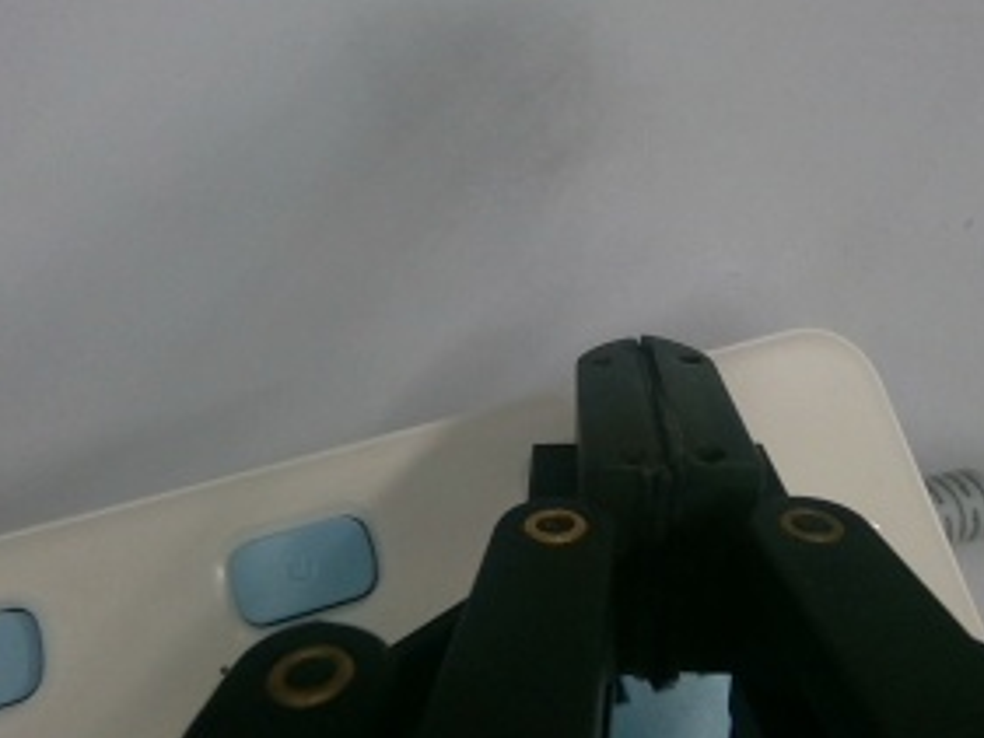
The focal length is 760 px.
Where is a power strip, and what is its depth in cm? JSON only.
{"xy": [117, 575], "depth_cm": 9.8}
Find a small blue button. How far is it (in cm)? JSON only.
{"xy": [302, 571], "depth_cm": 10.0}
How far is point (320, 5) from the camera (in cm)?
16.4
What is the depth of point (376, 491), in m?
0.105
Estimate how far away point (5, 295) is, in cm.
13.6
